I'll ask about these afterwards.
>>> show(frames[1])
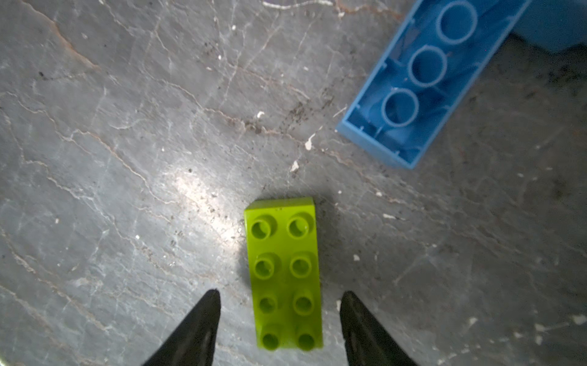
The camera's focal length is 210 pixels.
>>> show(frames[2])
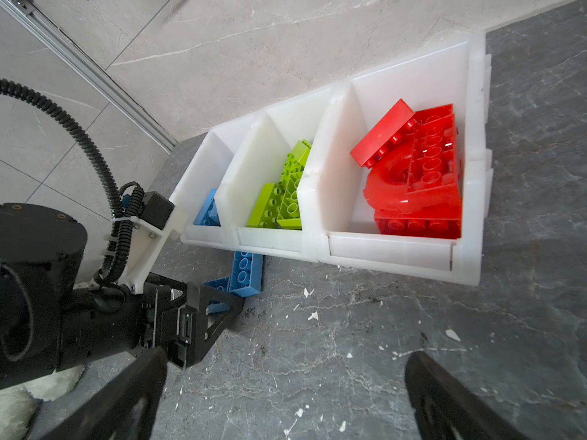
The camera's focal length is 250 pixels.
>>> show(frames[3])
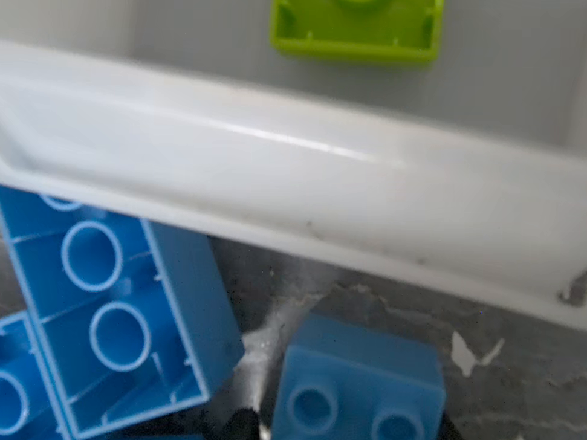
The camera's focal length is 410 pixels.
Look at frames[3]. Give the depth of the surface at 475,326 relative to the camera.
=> The distance from the camera to the surface at 475,326 is 0.090 metres.
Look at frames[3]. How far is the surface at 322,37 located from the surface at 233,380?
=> The actual distance between the surface at 322,37 and the surface at 233,380 is close to 0.080 metres.
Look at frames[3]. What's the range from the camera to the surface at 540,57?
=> Seen from the camera, the surface at 540,57 lies at a depth of 0.076 metres.
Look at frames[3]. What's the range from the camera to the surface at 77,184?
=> The estimated depth of the surface at 77,184 from the camera is 0.070 metres.
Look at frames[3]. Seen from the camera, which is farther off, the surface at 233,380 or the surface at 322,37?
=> Of the surface at 233,380 and the surface at 322,37, the one with the larger depth is the surface at 233,380.
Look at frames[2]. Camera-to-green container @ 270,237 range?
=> The distance between the camera and the green container @ 270,237 comes out to 0.261 metres.
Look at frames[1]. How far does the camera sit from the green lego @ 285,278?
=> The camera is separated from the green lego @ 285,278 by 0.091 metres.
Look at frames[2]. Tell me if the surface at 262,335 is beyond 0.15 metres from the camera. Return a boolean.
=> true
